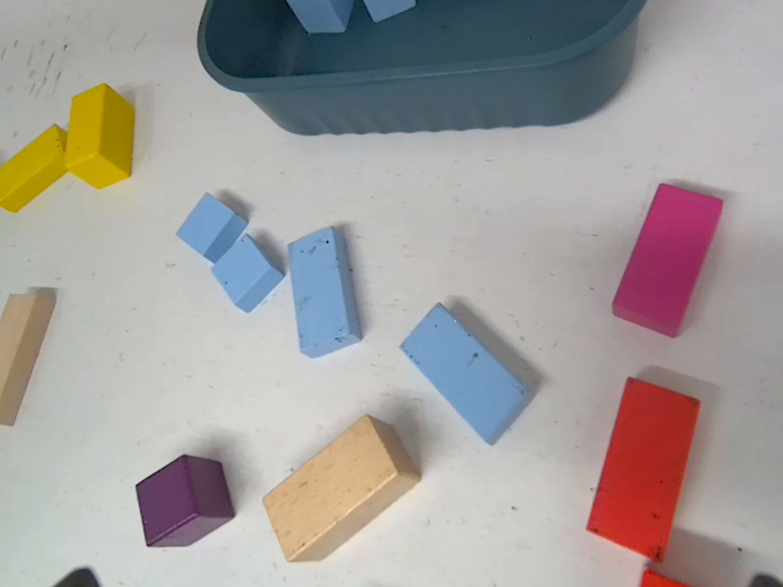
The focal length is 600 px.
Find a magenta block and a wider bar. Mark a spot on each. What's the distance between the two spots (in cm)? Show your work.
Magenta block: pixel (665, 258), depth: about 26.6 cm
Wider bar: pixel (463, 374), depth: about 27.5 cm
Difference in the image plane: about 10.1 cm
Depth difference = 27.5 - 26.6 = 0.9 cm
Total distance = sqrt(difference in the image plane^2 + depth difference^2) = sqrt(10.1^2 + 0.9^2) = 10.1 cm
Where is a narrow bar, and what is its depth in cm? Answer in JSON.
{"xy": [322, 291], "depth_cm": 31.4}
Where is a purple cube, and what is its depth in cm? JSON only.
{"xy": [182, 500], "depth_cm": 27.8}
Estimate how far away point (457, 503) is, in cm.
26.9
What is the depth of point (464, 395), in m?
0.271
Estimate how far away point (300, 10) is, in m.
0.386
